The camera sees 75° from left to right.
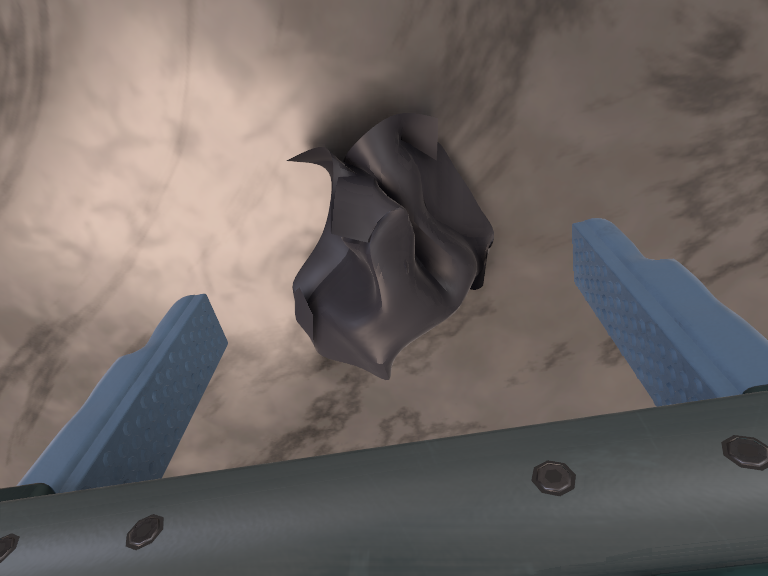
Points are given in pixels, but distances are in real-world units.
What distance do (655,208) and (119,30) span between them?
285mm

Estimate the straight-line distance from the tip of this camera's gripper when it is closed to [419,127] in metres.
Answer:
0.103

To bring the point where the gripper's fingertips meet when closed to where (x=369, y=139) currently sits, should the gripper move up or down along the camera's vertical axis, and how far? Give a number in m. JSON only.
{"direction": "up", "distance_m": 0.064}

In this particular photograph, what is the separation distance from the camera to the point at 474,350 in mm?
318

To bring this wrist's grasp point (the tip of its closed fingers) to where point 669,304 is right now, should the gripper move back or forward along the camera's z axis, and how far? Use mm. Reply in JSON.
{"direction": "back", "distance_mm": 54}

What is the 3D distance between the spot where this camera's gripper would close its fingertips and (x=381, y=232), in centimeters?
6.6

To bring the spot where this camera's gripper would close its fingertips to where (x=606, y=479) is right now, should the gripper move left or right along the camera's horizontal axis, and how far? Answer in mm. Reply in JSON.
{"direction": "right", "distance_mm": 23}

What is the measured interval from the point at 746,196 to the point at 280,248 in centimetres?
25.6

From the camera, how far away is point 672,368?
0.092m

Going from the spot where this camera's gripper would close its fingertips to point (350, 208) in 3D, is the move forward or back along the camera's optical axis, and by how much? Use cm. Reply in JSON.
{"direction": "forward", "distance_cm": 6.2}

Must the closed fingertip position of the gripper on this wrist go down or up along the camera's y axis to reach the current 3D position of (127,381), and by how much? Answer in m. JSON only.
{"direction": "down", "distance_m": 0.022}

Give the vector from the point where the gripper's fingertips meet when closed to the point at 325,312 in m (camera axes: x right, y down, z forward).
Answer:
(-0.031, 0.013, 0.100)

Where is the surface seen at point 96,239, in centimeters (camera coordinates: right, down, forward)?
(-16.4, -2.8, 28.4)

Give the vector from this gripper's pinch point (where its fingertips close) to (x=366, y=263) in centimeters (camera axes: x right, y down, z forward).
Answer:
(-0.9, -1.1, 8.5)

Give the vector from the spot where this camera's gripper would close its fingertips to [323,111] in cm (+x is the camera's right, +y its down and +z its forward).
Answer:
(-3.1, -8.8, 9.5)

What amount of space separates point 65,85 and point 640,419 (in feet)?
0.941

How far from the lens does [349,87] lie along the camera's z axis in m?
0.242

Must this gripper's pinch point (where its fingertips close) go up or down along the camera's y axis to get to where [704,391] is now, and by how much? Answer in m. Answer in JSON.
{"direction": "down", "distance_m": 0.017}

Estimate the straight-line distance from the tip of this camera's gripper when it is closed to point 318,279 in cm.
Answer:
12.2

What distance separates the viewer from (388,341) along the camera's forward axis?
238mm
